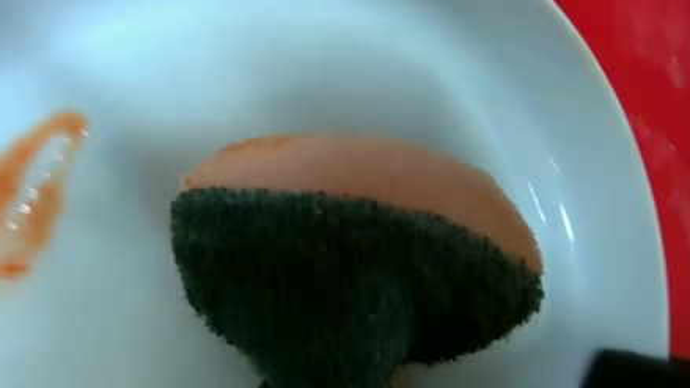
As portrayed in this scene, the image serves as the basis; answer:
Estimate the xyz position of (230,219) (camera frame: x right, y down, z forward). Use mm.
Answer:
(-15, 3, 64)

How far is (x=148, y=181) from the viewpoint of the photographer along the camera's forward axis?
87 mm

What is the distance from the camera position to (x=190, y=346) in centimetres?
9.1

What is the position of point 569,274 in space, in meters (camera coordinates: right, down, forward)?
(0.057, 0.021, 0.132)

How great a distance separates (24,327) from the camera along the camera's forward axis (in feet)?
0.26

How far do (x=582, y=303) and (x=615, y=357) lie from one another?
15 millimetres

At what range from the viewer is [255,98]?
3.74 inches

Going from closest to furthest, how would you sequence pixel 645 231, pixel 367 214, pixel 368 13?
pixel 367 214
pixel 368 13
pixel 645 231

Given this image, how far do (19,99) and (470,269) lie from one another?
7.1cm

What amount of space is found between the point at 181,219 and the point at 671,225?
0.525 feet

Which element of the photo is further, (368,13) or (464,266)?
(368,13)

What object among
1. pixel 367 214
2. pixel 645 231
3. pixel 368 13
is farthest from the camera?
pixel 645 231

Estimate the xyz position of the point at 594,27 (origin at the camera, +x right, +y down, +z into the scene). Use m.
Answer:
(0.069, -0.046, 0.143)

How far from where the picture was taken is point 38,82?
7.7 centimetres

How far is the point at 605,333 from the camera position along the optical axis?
5.19 inches

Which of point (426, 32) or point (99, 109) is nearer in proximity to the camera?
point (99, 109)

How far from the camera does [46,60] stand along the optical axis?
0.08m

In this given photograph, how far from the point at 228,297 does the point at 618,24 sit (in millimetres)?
140

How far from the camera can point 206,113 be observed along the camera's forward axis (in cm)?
9.1

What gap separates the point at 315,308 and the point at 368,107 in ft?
0.18

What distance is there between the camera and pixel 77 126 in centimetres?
8.1

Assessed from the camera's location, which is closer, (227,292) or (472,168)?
(227,292)

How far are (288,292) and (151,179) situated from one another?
0.04 m
